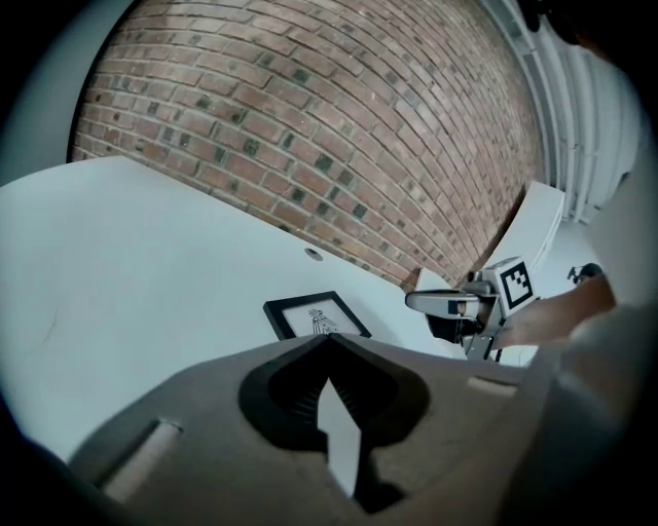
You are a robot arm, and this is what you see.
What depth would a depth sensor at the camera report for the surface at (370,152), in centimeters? The surface at (370,152) appears at a camera distance of 39.8cm.
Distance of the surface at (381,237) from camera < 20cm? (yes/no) No.
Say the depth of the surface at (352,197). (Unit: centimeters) As far as I can tell, the surface at (352,197) is 46.3cm from the camera.
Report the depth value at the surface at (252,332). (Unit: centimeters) The camera is separated from the surface at (252,332) by 15.7cm.
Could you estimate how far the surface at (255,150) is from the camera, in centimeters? Seen from the camera, the surface at (255,150) lies at a depth of 33.6cm.
